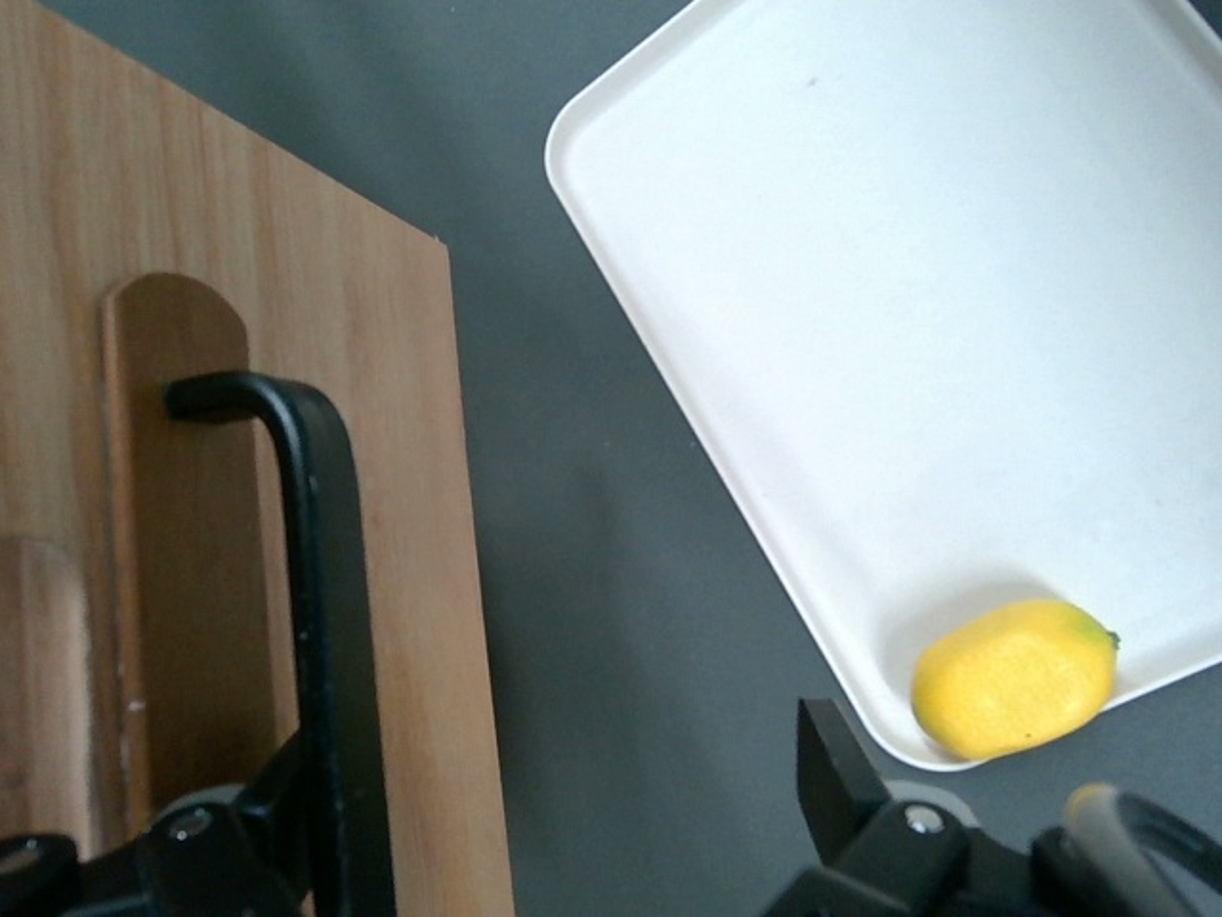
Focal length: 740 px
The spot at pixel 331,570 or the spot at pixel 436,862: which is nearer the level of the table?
The spot at pixel 436,862

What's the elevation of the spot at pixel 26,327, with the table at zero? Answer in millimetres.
285 mm

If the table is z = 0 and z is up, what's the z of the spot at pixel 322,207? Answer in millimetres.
198 mm

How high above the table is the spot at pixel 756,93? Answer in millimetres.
0 mm

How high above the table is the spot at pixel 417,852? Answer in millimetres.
206 mm

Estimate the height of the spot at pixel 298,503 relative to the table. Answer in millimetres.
275 mm

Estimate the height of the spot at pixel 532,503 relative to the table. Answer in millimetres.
0 mm

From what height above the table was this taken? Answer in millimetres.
372 mm

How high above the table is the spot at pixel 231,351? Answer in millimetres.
249 mm

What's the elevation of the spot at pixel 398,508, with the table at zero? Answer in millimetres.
186 mm

